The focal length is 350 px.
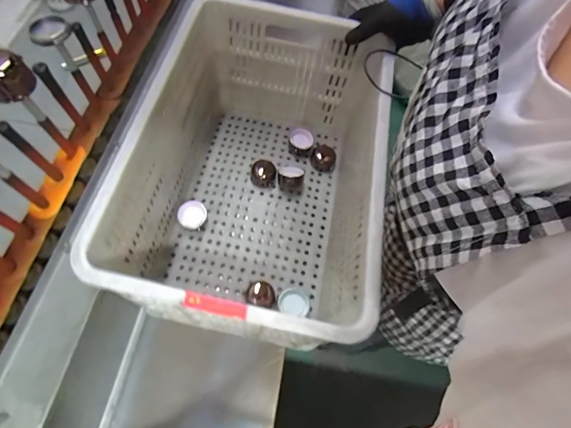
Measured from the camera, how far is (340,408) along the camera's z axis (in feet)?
2.477

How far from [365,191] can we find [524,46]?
609 mm

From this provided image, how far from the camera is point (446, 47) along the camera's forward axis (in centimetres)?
26.3

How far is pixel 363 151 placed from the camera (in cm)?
79.8

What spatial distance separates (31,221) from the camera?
524 mm

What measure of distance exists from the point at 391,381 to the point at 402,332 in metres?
0.280

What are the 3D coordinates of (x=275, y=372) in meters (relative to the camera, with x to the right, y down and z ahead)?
(-0.019, 0.289, 0.649)

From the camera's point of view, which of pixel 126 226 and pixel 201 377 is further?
pixel 201 377

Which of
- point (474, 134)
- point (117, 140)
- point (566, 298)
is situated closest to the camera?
point (566, 298)

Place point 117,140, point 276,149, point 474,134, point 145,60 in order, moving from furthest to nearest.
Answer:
point 276,149 > point 145,60 > point 117,140 > point 474,134

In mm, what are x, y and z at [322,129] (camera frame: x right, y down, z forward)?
(89, -209, 851)

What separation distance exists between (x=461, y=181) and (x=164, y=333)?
0.605 m

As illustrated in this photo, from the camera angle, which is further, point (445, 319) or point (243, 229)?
point (243, 229)

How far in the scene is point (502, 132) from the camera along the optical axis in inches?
8.29

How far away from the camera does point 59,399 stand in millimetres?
461

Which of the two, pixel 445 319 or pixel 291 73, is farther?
pixel 291 73

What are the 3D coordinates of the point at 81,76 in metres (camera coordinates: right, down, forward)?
(-0.346, -0.232, 0.565)

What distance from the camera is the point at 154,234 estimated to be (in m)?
0.605

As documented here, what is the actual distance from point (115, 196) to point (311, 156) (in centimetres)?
48.0

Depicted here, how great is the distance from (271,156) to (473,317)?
0.655 meters

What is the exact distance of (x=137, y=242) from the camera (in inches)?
21.34

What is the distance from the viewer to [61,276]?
52.2cm

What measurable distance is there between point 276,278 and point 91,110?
468 millimetres
